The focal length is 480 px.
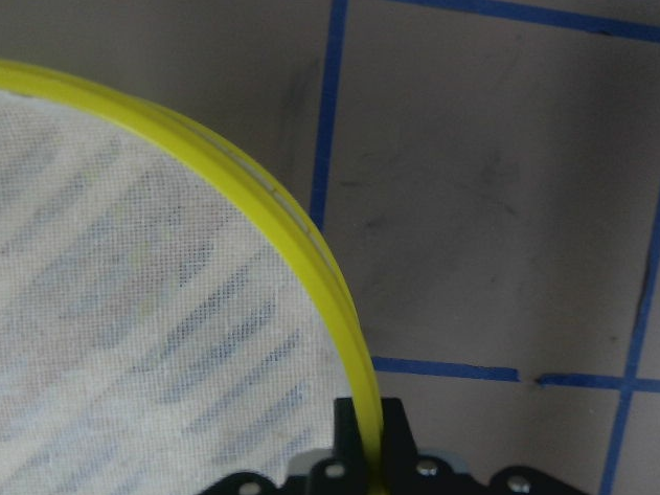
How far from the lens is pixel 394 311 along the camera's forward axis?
0.33 metres

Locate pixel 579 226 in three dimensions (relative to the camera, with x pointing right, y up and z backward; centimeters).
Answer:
(16.9, 1.4, -32.6)

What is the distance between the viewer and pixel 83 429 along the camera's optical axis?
16.7 cm

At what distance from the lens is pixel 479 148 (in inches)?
12.31

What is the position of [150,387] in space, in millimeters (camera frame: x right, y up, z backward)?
(-60, -47, -162)

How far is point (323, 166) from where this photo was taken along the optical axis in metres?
0.31

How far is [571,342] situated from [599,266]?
0.06 m

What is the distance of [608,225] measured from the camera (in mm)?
327

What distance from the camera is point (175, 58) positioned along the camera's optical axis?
293 millimetres

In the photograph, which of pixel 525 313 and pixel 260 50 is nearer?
pixel 260 50

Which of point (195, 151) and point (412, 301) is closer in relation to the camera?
point (195, 151)

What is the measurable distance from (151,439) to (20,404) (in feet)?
0.15

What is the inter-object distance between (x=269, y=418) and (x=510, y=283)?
0.22 metres

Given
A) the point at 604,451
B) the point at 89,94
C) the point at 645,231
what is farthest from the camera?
the point at 604,451

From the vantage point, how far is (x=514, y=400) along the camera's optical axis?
1.126 ft

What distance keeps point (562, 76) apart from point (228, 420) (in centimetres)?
28.8

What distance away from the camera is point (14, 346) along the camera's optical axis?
0.527ft

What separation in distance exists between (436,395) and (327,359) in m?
0.21

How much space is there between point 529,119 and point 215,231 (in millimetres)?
245

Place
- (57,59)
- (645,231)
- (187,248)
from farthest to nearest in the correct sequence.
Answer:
(645,231) → (57,59) → (187,248)

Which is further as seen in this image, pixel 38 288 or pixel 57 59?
pixel 57 59

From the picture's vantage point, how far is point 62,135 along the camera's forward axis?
14.1 cm

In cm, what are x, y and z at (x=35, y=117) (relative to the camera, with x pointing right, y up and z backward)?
(-8.5, 3.7, -13.9)
